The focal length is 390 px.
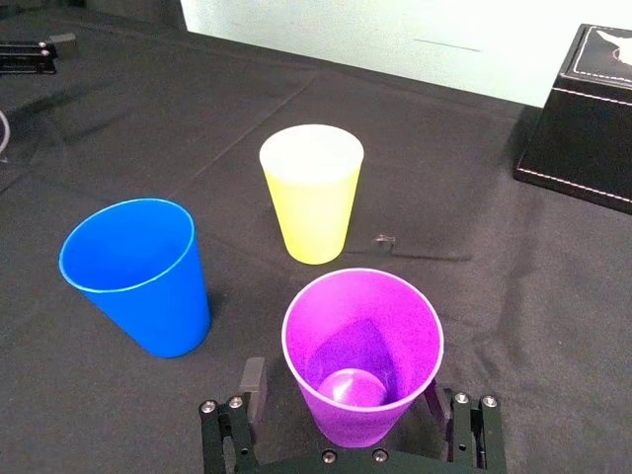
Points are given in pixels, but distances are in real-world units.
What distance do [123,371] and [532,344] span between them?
249 millimetres

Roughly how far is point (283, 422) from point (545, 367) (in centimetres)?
15.5

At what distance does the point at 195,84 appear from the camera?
49.0 centimetres

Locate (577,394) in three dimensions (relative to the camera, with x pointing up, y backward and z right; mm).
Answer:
(-85, -217, 145)

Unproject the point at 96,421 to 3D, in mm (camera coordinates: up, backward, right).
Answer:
(-97, -211, -122)

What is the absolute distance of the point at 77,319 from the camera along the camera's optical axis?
0.839ft

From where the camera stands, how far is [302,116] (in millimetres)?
431

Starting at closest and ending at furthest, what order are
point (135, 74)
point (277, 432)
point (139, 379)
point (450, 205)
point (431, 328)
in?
1. point (431, 328)
2. point (277, 432)
3. point (139, 379)
4. point (450, 205)
5. point (135, 74)

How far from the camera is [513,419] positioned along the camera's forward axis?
208mm

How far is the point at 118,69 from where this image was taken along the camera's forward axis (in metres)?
0.527

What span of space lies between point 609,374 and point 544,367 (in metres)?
0.036

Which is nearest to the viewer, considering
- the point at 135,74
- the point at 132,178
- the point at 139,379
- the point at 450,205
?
the point at 139,379

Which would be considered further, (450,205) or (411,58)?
(411,58)

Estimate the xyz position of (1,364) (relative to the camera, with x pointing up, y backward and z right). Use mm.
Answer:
(-74, -235, -194)

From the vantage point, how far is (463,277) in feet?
0.898

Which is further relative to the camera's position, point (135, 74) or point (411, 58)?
point (411, 58)

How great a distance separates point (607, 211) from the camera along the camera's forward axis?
1.043 feet

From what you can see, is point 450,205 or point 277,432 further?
point 450,205

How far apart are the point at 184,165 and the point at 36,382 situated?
0.711 ft

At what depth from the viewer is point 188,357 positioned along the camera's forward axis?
0.773 feet

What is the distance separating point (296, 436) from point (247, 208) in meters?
0.187

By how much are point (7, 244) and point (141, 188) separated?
0.109 m

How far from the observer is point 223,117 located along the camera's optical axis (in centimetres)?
43.4
